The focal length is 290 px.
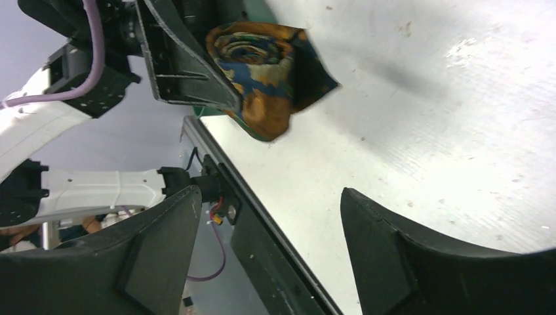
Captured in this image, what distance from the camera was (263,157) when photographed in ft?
1.748

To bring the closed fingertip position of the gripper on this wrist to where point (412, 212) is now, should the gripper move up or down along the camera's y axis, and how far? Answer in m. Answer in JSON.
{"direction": "down", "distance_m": 0.041}

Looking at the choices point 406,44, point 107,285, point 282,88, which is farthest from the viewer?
point 406,44

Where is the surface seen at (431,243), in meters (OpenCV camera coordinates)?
(0.041, 0.023, 0.075)

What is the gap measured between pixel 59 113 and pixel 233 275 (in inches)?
19.21

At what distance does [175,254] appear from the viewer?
11.1 centimetres

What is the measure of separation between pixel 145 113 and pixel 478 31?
76.3 centimetres

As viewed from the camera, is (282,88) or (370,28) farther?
(370,28)

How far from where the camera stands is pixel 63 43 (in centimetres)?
60.4

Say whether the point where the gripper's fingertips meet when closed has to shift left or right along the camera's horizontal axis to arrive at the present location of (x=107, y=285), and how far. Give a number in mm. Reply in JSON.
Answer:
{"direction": "left", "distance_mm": 36}

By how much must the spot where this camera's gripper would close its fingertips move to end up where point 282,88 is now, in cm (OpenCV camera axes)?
(0.8, -6.8, 6.0)

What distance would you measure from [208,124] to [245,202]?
0.252m

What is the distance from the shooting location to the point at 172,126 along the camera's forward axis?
85.3 cm

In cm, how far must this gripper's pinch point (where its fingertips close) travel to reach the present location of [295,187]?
31.5

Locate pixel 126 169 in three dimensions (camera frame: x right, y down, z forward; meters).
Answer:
(-0.447, 0.037, 0.846)

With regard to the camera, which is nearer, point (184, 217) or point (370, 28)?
point (184, 217)

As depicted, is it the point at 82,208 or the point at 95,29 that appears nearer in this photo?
the point at 95,29

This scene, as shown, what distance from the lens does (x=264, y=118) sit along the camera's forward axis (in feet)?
0.705

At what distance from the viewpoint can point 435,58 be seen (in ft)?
0.910

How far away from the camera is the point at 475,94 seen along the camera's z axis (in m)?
0.251

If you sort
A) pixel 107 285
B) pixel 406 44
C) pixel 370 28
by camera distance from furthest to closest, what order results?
pixel 370 28
pixel 406 44
pixel 107 285

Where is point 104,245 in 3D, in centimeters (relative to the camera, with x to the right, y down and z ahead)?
(-4.3, 2.2, 7.1)

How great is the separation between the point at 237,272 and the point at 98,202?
322 mm

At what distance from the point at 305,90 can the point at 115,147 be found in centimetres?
73.9

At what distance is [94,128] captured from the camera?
73.6cm

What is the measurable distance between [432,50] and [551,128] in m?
0.119

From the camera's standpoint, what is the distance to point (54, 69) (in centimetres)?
31.4
